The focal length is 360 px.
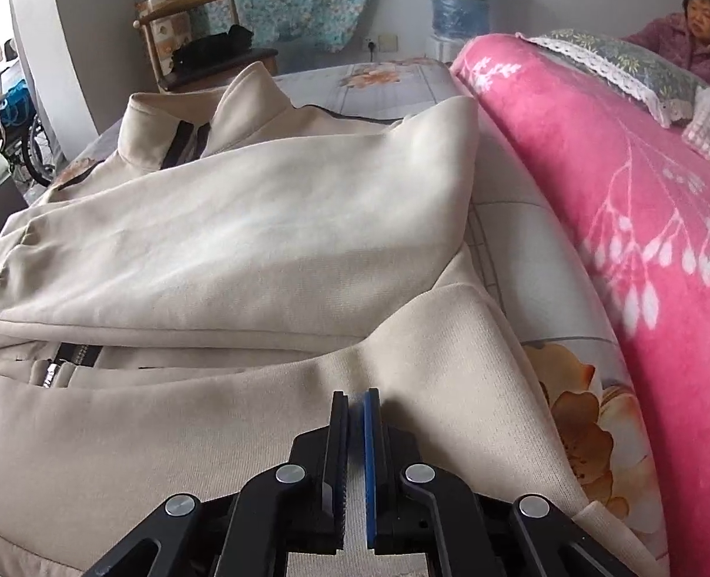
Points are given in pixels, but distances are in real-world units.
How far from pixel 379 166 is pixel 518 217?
0.283 ft

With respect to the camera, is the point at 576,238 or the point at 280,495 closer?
the point at 280,495

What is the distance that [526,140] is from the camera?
0.288 m

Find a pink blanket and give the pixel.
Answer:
[678, 258]

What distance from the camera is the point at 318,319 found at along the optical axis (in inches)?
5.37

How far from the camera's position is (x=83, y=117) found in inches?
43.84

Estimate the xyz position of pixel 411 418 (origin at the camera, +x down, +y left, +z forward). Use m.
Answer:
(0.041, -0.018, 0.110)

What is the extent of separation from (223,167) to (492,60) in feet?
1.331

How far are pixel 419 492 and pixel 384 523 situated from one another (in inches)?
0.42

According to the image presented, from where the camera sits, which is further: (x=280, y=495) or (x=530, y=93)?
(x=530, y=93)

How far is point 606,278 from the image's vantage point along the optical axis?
0.177 meters

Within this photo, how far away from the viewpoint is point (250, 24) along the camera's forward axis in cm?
135.2

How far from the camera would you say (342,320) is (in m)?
0.135

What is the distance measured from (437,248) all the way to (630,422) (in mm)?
110

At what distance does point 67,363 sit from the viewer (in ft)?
0.500

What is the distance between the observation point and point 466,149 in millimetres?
195

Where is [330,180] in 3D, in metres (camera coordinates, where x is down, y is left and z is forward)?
(-0.064, 0.015, 0.207)

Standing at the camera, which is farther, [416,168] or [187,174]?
[187,174]
